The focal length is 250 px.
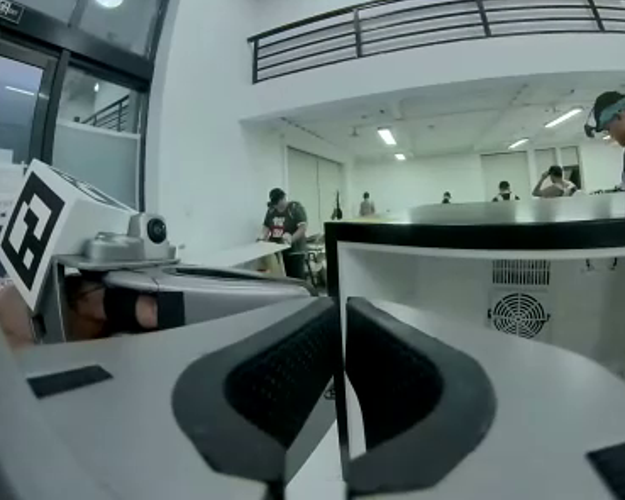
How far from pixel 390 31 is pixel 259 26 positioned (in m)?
2.001

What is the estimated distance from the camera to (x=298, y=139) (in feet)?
13.895

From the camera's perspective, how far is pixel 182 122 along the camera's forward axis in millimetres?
2324

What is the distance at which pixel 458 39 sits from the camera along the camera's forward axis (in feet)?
5.773

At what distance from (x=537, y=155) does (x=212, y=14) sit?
19.334 feet

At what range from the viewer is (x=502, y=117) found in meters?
2.945

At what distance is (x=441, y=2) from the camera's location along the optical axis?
5.762 ft

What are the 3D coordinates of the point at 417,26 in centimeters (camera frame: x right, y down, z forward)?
(115.9, -244.0, 197.7)

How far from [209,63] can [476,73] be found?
3008mm

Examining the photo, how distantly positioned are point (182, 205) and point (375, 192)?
349.2 cm

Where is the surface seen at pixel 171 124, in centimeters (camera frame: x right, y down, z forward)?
(-145.8, -116.9, 222.4)

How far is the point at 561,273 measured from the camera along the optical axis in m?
0.288

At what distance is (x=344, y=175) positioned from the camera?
16.194 ft

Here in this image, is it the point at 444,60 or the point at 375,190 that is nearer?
the point at 444,60

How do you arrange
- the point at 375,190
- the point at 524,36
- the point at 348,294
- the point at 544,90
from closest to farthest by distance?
1. the point at 348,294
2. the point at 524,36
3. the point at 544,90
4. the point at 375,190

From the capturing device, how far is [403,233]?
0.244 metres

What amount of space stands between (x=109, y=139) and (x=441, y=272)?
296.9 cm

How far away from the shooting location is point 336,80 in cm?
243.5

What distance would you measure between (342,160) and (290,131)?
127.2 cm

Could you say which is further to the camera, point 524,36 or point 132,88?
point 132,88

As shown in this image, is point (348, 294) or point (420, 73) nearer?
point (348, 294)

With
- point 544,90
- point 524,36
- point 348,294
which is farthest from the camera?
point 544,90

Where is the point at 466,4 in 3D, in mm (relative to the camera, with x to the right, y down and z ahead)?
(1703, -2617, 1650)
